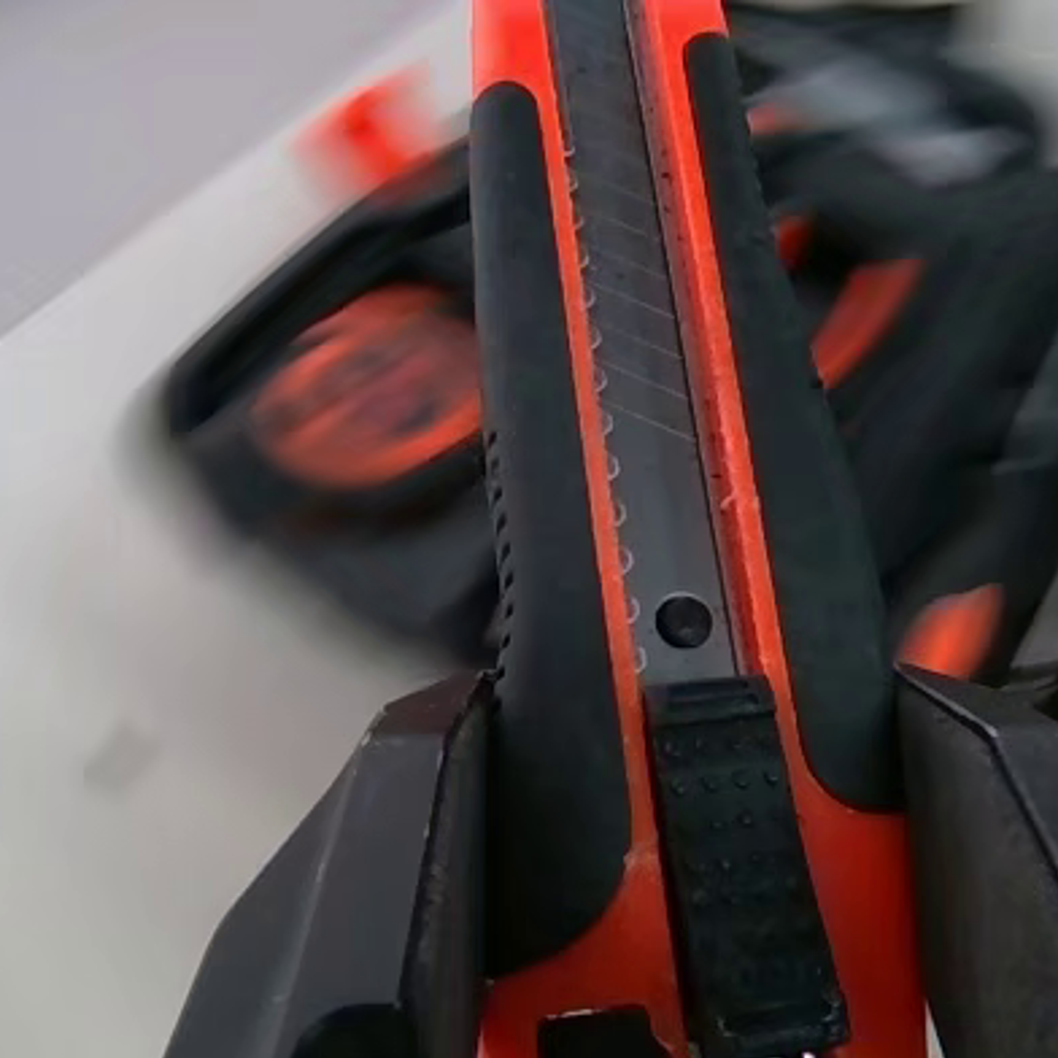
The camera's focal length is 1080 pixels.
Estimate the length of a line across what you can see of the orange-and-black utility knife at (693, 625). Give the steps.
Physical size ~ 3.4 cm
Edge pixels: (503, 628), (881, 623)
Size in the image = sqrt((881 - 503)**2 + (628 - 623)**2) = 378 px
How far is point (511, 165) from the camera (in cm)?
11.8
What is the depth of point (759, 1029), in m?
0.082
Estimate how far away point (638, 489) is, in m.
0.103
